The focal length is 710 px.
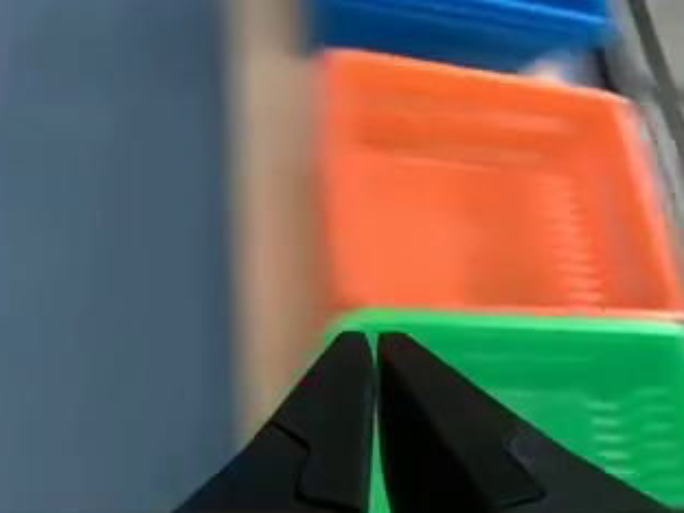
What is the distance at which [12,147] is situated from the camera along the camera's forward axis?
33.1 cm

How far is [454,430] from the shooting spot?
73 millimetres

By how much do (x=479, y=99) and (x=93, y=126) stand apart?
0.188m

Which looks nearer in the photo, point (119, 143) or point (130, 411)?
point (130, 411)

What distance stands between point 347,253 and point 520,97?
120 millimetres

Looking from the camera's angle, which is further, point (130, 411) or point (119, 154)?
point (119, 154)

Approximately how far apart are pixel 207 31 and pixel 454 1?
0.147m

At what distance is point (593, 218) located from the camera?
340 millimetres

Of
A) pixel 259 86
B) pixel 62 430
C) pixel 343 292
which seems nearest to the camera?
pixel 343 292

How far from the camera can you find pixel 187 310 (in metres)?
0.331

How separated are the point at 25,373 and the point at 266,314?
0.342 ft

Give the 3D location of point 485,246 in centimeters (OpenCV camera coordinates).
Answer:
(6.9, -0.5, 34.7)

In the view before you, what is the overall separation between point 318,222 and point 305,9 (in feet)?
0.356

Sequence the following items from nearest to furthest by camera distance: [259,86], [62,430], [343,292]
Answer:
[343,292] → [62,430] → [259,86]

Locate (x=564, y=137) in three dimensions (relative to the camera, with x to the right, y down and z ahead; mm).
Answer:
(107, -58, 348)

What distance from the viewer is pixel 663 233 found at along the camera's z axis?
31.1 centimetres

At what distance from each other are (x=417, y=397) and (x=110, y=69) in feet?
1.095

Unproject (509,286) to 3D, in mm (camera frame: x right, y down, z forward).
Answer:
(79, 14, 341)

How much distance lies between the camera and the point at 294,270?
0.310m

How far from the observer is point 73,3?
0.374 metres

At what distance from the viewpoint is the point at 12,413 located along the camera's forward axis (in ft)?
0.942

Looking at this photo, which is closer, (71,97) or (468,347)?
(468,347)

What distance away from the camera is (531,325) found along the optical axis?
0.261 meters
